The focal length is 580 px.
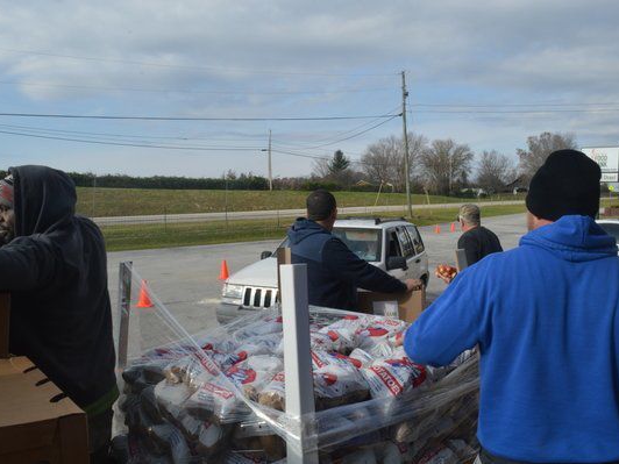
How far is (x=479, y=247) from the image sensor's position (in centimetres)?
620

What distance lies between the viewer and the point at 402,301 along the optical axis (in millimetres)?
3828

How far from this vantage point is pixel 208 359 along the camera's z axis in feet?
8.46

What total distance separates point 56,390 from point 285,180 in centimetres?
6954

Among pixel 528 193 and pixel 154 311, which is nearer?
pixel 528 193

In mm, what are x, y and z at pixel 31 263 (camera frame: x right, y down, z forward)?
(-974, 110, 2063)

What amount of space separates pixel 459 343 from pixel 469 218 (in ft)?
16.5

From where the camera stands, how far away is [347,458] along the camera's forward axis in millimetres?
2401

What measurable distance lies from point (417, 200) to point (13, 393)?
2694 inches

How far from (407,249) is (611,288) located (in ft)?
24.0

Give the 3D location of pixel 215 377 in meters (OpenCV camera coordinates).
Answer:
(-0.40, 0.63, 2.51)

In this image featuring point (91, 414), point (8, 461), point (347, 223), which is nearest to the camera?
point (8, 461)

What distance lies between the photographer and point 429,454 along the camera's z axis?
8.85 ft

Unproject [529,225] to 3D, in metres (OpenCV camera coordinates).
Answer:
(0.77, -0.02, 2.02)

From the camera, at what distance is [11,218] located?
2401 mm

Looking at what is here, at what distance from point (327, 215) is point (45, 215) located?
2.30 metres

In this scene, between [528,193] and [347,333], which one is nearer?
[528,193]

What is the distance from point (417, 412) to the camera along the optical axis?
2.54 m

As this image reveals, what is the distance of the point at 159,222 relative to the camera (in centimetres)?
2985

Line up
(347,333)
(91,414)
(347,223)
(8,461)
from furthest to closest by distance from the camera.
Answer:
(347,223)
(347,333)
(91,414)
(8,461)

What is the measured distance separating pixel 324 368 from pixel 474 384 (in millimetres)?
846

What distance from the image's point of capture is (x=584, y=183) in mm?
1869
